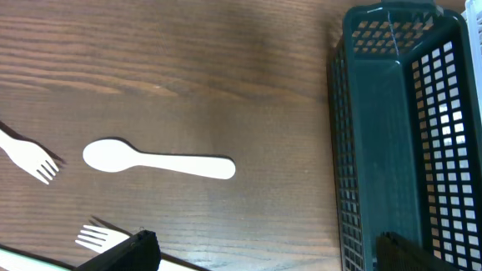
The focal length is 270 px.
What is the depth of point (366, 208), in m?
0.229
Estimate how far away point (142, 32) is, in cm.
30.9
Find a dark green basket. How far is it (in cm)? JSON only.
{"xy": [411, 178], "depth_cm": 32.8}
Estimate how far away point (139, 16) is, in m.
0.310
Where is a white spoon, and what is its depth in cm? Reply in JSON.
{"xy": [109, 155], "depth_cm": 28.7}
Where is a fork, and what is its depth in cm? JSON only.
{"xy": [27, 155], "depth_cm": 27.5}
